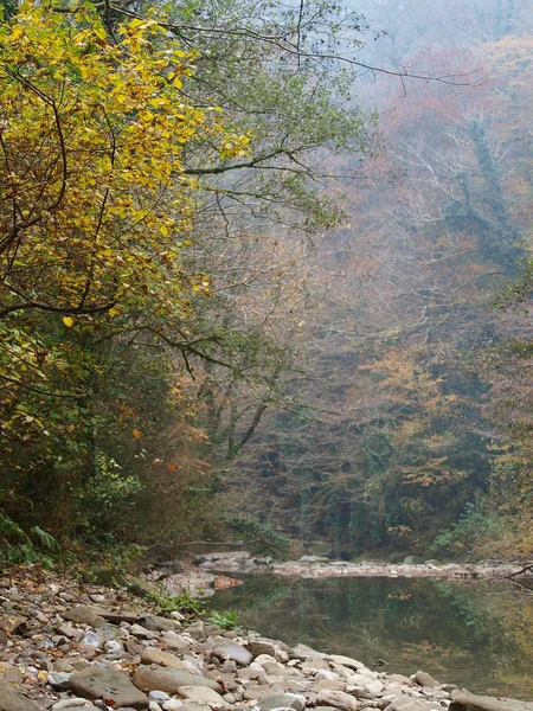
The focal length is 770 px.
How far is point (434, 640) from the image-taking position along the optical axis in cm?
988

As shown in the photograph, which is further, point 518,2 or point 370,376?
point 518,2

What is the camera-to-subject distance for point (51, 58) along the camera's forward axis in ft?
11.4

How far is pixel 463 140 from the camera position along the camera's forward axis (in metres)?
26.4

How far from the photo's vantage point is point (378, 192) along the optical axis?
92.9ft

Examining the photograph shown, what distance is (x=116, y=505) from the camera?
8.74 meters

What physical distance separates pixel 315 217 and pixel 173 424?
363 cm

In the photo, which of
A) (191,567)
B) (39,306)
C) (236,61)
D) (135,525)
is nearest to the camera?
(39,306)

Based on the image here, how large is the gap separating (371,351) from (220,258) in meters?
13.4

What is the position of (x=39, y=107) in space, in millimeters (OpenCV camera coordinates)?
(-1089, -1191, 3705)

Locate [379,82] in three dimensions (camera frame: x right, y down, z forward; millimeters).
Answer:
(4968, -11992, 33906)

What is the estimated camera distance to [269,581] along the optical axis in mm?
16391

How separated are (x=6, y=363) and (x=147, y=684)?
1.81m

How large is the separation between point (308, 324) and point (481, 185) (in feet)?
33.9

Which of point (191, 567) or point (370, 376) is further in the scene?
point (370, 376)

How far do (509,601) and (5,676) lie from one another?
10.9 meters

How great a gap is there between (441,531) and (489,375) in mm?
5111

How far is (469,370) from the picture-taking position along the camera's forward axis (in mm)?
20047

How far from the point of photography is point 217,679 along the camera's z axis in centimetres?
473

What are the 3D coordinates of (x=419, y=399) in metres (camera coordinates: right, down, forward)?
(4.44, 1.28, 22.33)

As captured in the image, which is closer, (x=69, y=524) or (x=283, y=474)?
(x=69, y=524)

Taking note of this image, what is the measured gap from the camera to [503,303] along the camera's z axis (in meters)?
13.2

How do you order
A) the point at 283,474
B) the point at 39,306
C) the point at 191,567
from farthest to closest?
the point at 283,474, the point at 191,567, the point at 39,306
